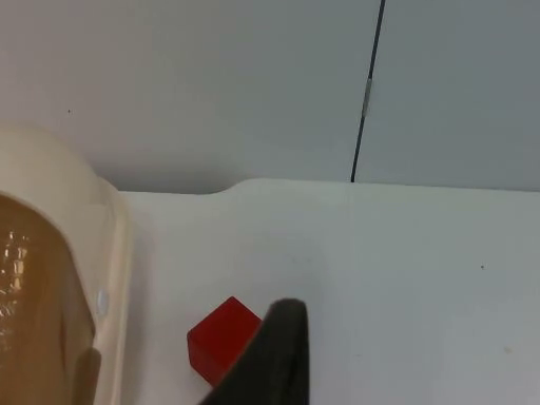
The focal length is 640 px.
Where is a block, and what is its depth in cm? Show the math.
Location: (223, 335)
Opposite edges: (194, 369), (244, 305)
Size in pixels = sqrt((244 - 194)^2 + (369 - 305)^2) = 81 px
Actual size: about 6.5 cm
Depth = focal length * actual size / size in pixels = 640 * 6.5 / 81 = 51.4 cm
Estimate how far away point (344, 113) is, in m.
0.640
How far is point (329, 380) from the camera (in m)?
0.539
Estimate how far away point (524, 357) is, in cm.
57.6
